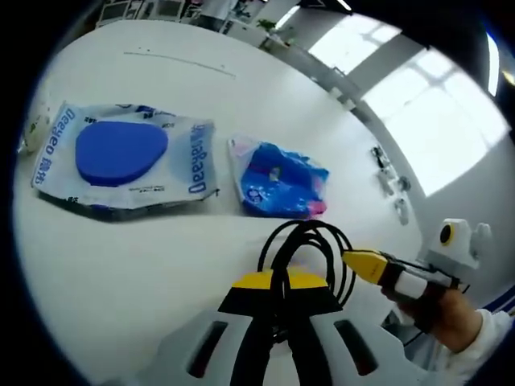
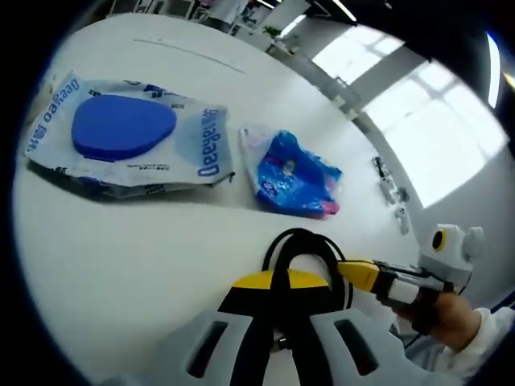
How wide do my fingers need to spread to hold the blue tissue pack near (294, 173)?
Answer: Roughly 8.0 centimetres.
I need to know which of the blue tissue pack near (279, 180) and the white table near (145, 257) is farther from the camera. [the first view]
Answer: The blue tissue pack.
